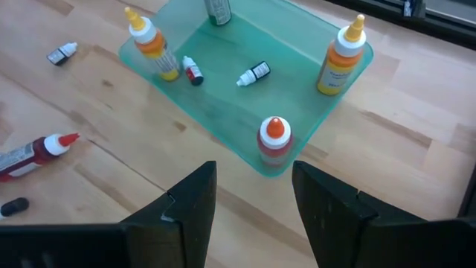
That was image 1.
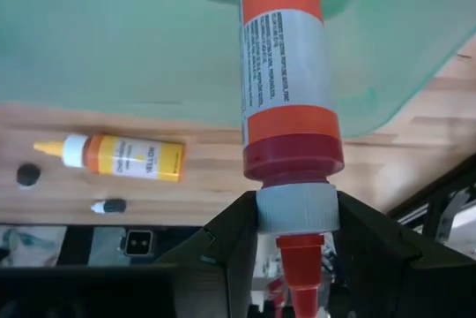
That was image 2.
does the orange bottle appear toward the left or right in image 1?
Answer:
right
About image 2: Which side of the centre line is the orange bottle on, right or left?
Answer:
left
